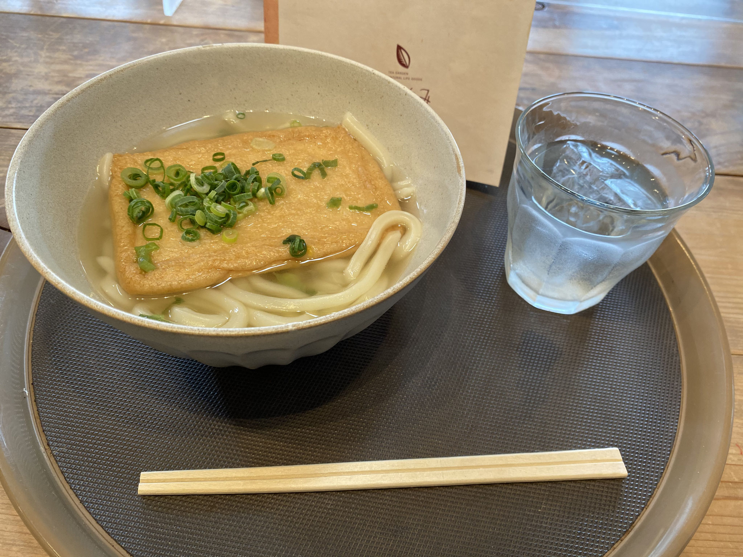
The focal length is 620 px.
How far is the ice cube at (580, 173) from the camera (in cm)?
35.0
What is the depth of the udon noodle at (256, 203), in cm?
30.3
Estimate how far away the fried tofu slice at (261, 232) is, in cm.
32.0
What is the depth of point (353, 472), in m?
0.265
